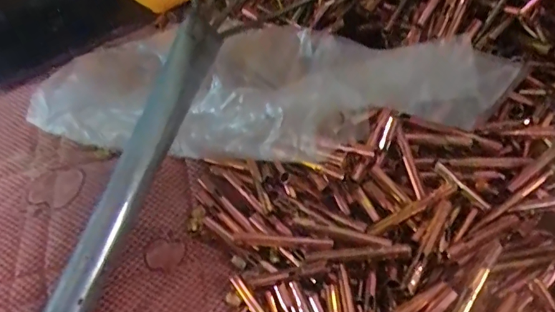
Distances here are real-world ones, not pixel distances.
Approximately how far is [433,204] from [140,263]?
18.0 cm

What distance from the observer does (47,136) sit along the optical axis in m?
0.33

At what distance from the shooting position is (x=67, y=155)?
12.76 inches

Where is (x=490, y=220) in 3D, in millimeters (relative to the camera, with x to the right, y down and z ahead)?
(126, 38, 268)

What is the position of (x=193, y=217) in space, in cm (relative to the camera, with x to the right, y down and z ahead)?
(-5.5, 4.0, 29.4)

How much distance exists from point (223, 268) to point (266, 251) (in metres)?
0.03

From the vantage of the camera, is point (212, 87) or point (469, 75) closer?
point (469, 75)

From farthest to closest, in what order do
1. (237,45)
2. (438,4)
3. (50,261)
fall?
(237,45) > (438,4) > (50,261)

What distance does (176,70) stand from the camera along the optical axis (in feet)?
1.01

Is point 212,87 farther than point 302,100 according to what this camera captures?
Yes

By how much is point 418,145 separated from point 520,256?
86 mm

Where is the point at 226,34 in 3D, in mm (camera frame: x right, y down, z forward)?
(-38, -92, 339)

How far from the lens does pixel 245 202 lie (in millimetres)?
289

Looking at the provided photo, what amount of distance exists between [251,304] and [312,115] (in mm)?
118

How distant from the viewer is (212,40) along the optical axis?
0.33 metres

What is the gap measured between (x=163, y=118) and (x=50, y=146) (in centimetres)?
10.3

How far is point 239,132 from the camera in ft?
0.95

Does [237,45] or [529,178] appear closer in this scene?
[529,178]

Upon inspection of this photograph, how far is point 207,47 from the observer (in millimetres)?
325

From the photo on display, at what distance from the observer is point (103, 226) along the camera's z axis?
25.8 cm

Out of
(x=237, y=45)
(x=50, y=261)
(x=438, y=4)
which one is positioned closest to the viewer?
(x=50, y=261)

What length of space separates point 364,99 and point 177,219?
0.14 m

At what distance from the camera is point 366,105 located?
0.967 ft
